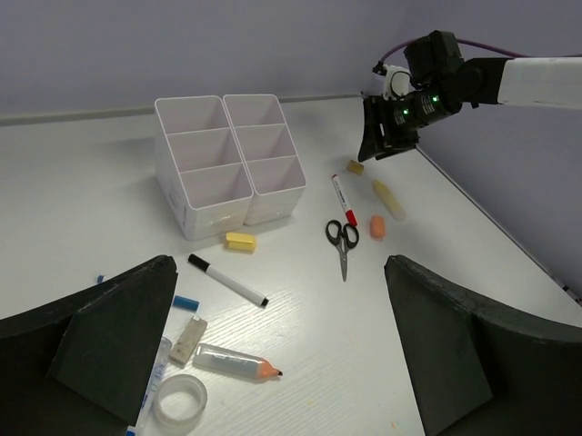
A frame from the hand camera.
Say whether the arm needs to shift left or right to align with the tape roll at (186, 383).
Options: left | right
left
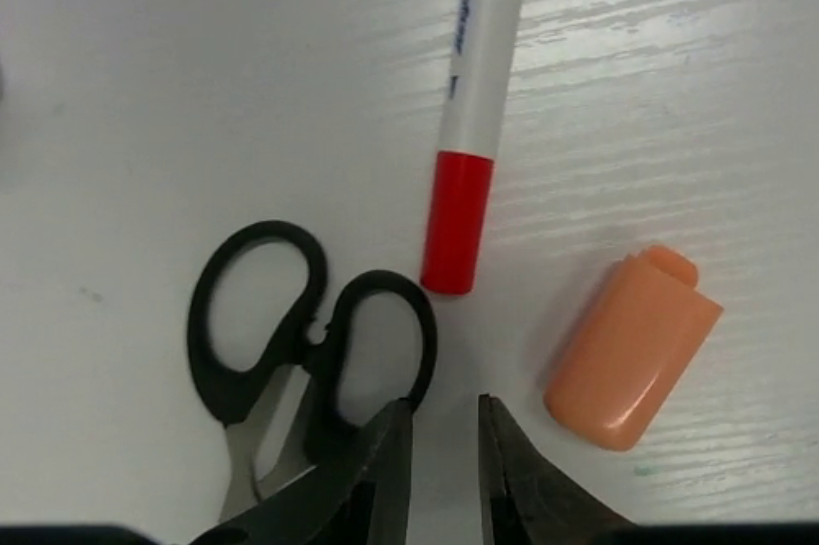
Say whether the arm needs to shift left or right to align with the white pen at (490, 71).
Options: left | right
right
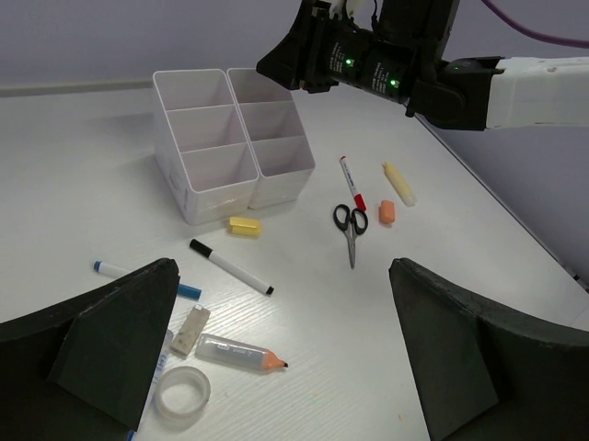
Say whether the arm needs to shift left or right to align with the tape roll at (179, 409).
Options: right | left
left
